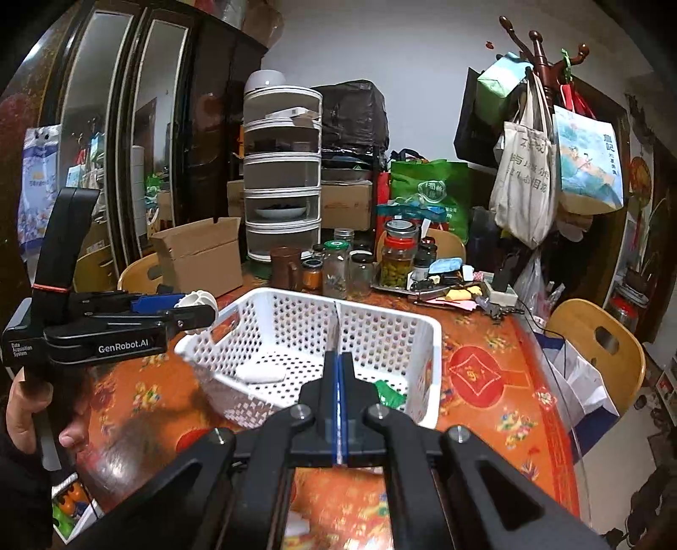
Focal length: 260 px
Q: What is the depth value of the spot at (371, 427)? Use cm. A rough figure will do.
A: Around 8 centimeters.
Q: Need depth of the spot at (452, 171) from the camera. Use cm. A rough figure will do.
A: Around 98 centimeters.
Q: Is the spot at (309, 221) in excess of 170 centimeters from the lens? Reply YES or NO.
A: NO.
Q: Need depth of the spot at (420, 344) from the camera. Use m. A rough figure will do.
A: Around 0.36 meters.
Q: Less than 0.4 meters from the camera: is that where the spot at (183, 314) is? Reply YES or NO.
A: YES.
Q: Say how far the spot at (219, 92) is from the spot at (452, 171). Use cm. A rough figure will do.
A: Around 120 centimeters.
